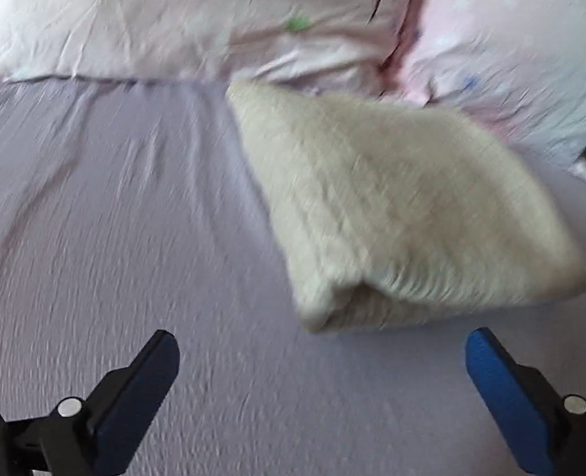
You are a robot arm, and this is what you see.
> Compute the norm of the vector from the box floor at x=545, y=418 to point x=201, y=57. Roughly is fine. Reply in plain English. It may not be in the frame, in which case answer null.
null
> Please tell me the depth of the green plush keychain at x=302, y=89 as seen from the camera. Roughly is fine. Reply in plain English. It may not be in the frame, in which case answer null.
null
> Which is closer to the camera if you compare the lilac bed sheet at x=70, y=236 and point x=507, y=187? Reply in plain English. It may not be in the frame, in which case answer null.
The lilac bed sheet at x=70, y=236, by the look of it.
